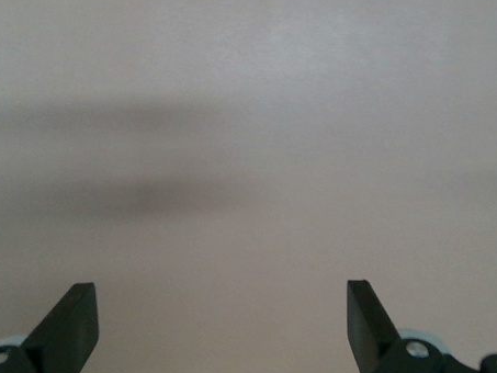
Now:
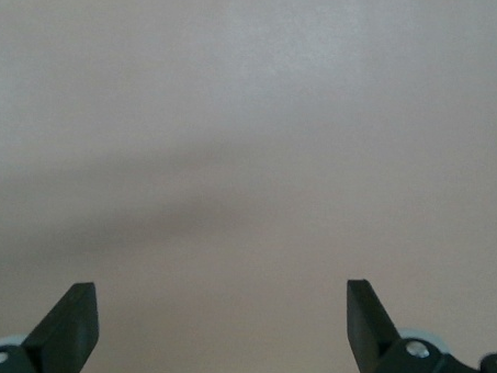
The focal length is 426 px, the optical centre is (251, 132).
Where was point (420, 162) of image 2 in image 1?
[487, 268]
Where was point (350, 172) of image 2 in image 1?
[397, 270]
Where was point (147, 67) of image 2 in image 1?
[149, 99]
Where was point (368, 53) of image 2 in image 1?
[446, 121]
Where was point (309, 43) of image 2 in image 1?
[373, 97]
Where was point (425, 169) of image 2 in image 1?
[491, 277]
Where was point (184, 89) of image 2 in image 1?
[196, 136]
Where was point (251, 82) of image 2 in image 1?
[288, 139]
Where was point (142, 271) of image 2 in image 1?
[105, 366]
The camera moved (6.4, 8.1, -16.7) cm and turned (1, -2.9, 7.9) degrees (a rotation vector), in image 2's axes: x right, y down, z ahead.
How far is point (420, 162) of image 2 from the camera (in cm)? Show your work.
Match in image 1: (487, 268)
Lens distortion: small
With the camera's turn undone = (487, 268) rotated by (-1, 2.9, -7.9) degrees = (535, 244)
Disparity in x = 535 - 420 = 115 px
Pixels from centre = 535 - 251 = 284 px
Depth = (focal length × move right - pixels from centre × move ahead) / disparity = (426 × 6.4 - 284 × (-16.7)) / 115 = (2726.4 - (-4742.8)) / 115 = 7469.2 / 115 = 64.9 cm
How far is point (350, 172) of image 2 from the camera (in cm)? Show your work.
Match in image 1: (397, 270)
Lens distortion: small
With the camera's turn undone = (397, 270) rotated by (-1, 2.9, -7.9) degrees = (441, 258)
Disparity in x = 441 - 350 = 91 px
Pixels from centre = 441 - 251 = 190 px
Depth = (focal length × move right - pixels from centre × move ahead) / disparity = (426 × 6.4 - 190 × (-16.7)) / 91 = (2726.4 - (-3173)) / 91 = 5899.4 / 91 = 64.8 cm
